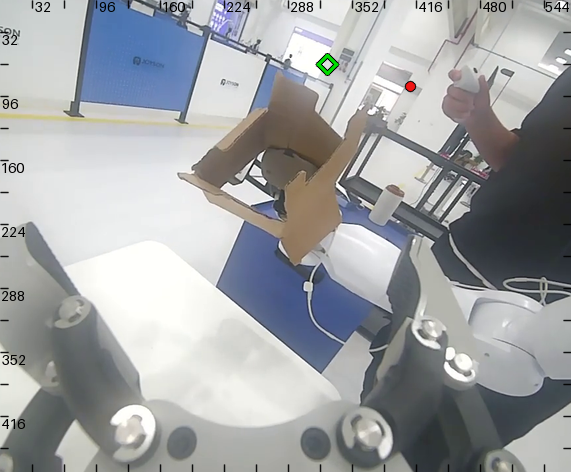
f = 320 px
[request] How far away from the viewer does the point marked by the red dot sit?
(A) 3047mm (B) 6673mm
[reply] (B)
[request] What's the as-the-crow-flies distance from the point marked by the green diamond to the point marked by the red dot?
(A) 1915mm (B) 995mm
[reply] (A)
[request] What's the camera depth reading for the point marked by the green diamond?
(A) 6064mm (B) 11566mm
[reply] (A)
